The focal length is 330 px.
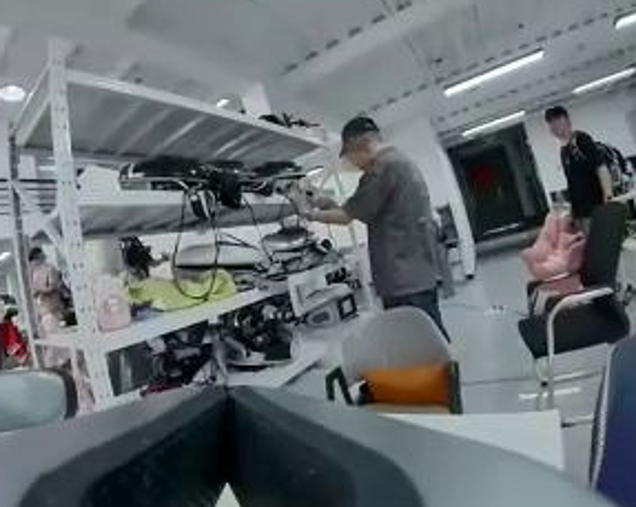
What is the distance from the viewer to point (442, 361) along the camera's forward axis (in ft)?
4.25

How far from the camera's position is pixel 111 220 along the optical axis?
45.15 inches

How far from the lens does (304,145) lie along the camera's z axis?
222.8 centimetres

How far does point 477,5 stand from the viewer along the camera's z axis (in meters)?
2.64

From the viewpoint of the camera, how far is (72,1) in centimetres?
122.3

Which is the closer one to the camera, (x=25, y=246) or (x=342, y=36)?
(x=25, y=246)

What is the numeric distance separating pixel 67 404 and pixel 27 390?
0.02 meters

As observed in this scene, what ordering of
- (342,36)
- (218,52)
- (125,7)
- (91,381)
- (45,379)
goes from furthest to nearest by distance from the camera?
1. (342,36)
2. (218,52)
3. (125,7)
4. (91,381)
5. (45,379)

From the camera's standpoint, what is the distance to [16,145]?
0.99m

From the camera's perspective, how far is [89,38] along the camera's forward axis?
1438mm

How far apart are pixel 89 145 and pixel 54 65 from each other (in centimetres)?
60.8

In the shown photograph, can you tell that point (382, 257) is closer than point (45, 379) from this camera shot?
No

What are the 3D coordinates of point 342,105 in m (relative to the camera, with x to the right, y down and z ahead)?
(0.388, -1.987, 4.338)

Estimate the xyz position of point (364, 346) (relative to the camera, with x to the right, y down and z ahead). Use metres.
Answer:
(0.213, 0.413, 1.511)

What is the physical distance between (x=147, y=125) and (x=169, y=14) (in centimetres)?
119.9

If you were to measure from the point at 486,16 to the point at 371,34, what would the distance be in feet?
4.37

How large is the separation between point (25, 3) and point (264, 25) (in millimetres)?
1742

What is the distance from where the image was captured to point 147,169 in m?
1.20

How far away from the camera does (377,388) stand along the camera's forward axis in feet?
4.67

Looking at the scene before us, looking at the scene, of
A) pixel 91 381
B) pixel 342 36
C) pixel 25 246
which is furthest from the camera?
pixel 342 36

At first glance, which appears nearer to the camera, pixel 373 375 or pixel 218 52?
pixel 373 375

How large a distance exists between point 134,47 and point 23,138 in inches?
45.69

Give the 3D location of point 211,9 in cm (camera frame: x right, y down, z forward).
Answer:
(-66.1, -170.5, 189.0)
